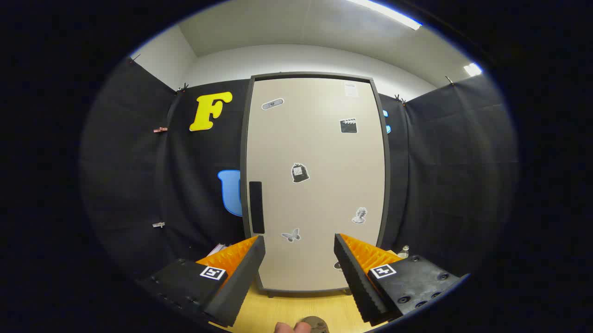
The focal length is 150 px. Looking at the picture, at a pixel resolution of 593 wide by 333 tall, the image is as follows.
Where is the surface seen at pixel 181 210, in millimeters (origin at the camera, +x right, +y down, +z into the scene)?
(-732, 271, 700)

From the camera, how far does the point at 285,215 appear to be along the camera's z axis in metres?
0.378

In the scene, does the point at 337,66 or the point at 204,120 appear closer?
the point at 204,120

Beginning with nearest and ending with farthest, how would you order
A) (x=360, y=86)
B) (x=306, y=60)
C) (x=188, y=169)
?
(x=360, y=86) → (x=188, y=169) → (x=306, y=60)

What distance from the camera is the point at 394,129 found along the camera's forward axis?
3.157 ft

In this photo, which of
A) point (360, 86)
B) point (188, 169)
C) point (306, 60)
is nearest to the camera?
point (360, 86)

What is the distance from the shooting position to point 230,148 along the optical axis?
2.570 ft

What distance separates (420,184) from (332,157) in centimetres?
92.9

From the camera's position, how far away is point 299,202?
375 mm

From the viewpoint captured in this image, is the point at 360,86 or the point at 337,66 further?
the point at 337,66

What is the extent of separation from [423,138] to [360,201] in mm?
929

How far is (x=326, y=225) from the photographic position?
371 mm

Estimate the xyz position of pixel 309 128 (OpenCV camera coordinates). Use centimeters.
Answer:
(2.4, -12.8, 37.2)

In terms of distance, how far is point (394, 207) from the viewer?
3.177 ft

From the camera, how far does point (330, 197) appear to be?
1.212 feet

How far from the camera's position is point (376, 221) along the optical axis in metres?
0.357

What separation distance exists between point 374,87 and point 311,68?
81.9cm

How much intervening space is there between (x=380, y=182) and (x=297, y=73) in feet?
1.407

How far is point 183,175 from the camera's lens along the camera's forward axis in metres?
0.717

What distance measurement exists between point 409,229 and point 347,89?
1173mm

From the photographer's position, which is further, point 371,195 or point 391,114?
point 391,114

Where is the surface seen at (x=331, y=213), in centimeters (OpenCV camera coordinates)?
(8.1, 12.0, 37.0)

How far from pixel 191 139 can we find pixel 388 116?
4.588 ft
